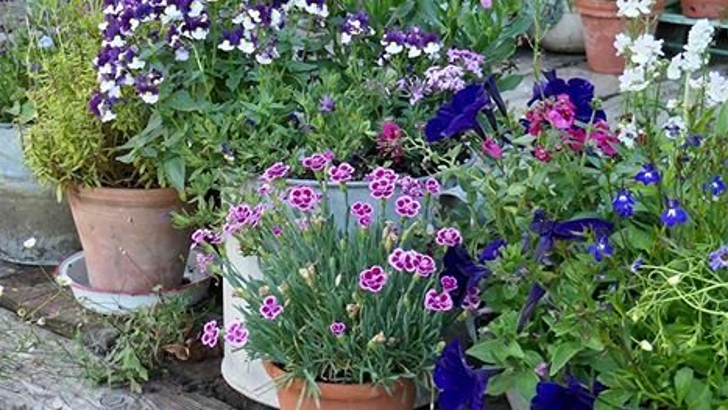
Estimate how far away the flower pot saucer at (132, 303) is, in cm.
181.1
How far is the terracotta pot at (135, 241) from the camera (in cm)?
179.9
